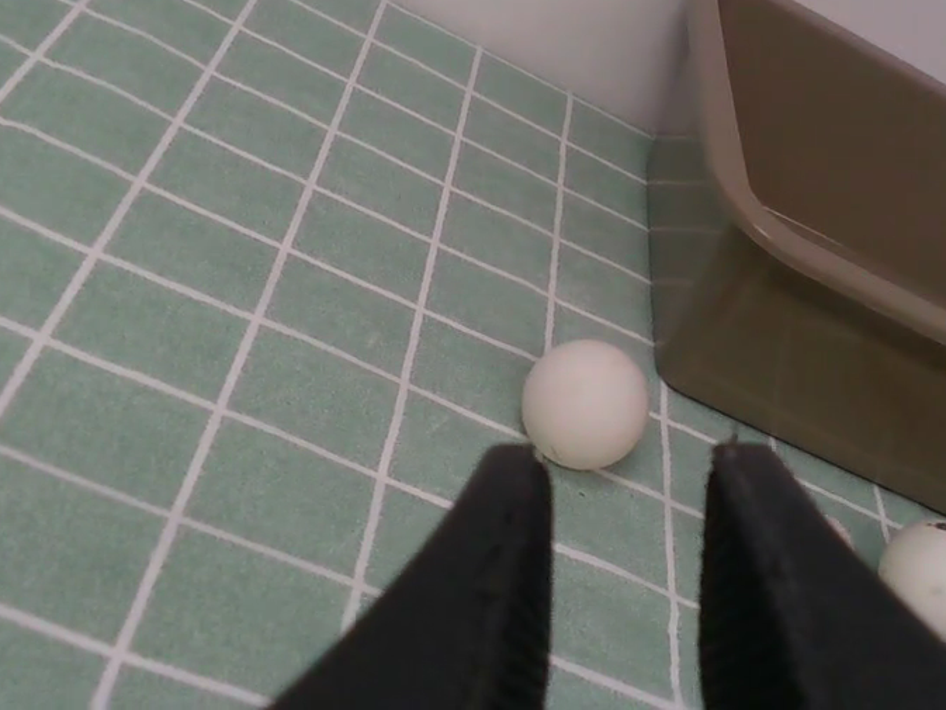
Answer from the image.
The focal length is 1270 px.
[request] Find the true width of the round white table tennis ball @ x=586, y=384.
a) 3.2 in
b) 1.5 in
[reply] b
